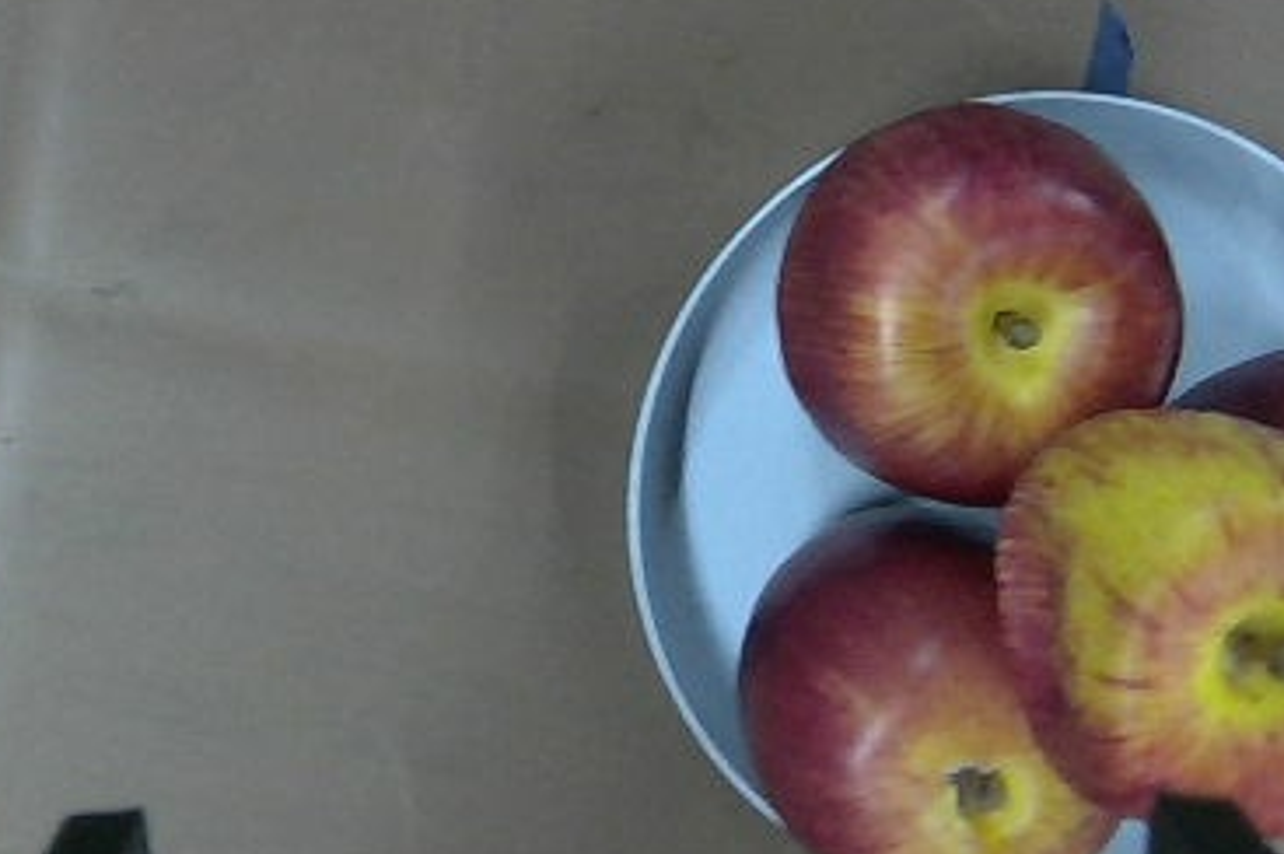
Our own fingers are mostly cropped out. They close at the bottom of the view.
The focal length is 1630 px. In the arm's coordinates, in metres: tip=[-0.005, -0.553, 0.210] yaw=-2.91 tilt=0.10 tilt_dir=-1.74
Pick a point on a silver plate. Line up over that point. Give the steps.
Silver plate: at (732, 474)
Spot straight below the gripper: (545, 506)
Gap right in the image ≈ 0.040 m
Gap up in the image ≈ 0.008 m
Image right, in the arm's axes = (cos(yaw), sin(yaw)) = (cos(-2.91), sin(-2.91)) = (-0.973, -0.230)
Image up, in the arm's axes = (-sin(yaw), cos(yaw)) = (0.230, -0.973)
Move = gap right * image right + gap up * image up = 0.040 * (-0.973, -0.230) + 0.008 * (0.230, -0.973) = (-0.037, -0.017) m
Goal = tip + move = (-0.005, -0.553) + (-0.037, -0.017) = (-0.042, -0.570) m
Length of the move = sqrt((-0.037)^2 + (-0.017)^2) = 0.041 m
Lined up before moving (within 0.02 m)? 0.041 >= 0.02, so no
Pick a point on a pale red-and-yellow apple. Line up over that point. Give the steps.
Pale red-and-yellow apple: at (981, 288)
Spot straight below the gripper: (545, 506)
Gap right in the image ≈ 0.077 m
Gap up in the image ≈ 0.049 m
Image right, in the arm's axes = (cos(yaw), sin(yaw)) = (cos(-2.91), sin(-2.91)) = (-0.973, -0.230)
Image up, in the arm's axes = (-sin(yaw), cos(yaw)) = (0.230, -0.973)
Move = gap right * image right + gap up * image up = 0.077 * (-0.973, -0.230) + 0.049 * (0.230, -0.973) = (-0.064, -0.065) m
Goal = tip + move = (-0.005, -0.553) + (-0.064, -0.065) = (-0.069, -0.618) m
Length of the move = sqrt((-0.064)^2 + (-0.065)^2) = 0.091 m
Lined up before moving (within 0.02 m)? 0.091 >= 0.02, so no
